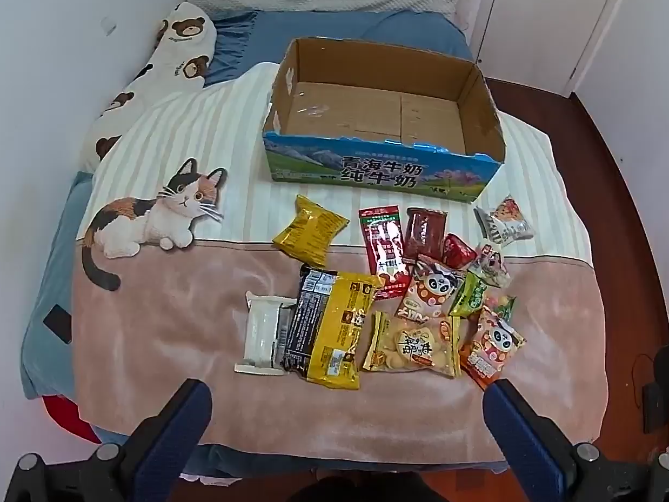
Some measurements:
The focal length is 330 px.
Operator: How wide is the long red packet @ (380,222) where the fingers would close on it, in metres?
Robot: 0.056 metres, roughly.
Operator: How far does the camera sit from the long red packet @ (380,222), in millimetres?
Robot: Roughly 517 millimetres from the viewpoint.
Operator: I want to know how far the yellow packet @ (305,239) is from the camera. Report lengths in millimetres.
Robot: The camera is 488 millimetres from the yellow packet @ (305,239).
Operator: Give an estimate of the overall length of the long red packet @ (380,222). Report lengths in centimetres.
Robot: Roughly 14.6 centimetres.
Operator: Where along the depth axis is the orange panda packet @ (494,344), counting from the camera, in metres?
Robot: Looks like 0.436 metres.
